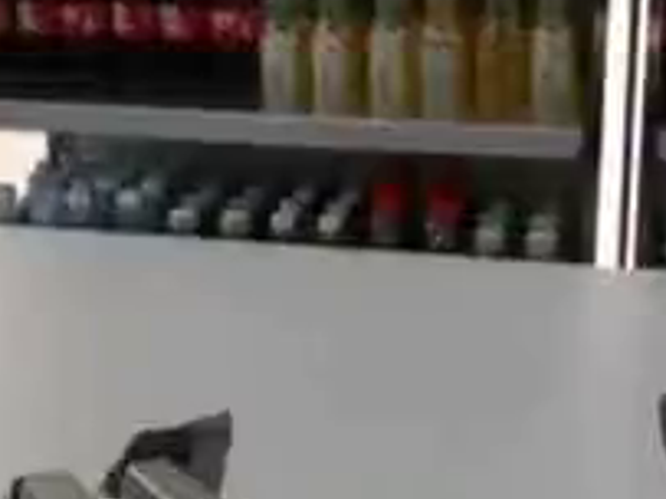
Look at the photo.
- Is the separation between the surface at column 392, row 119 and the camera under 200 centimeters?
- yes
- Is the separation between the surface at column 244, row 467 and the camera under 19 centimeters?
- no
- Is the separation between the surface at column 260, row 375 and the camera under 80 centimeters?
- yes
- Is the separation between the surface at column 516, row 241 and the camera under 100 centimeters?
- no
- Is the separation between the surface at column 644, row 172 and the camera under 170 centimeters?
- yes
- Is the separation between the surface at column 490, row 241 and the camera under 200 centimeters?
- yes
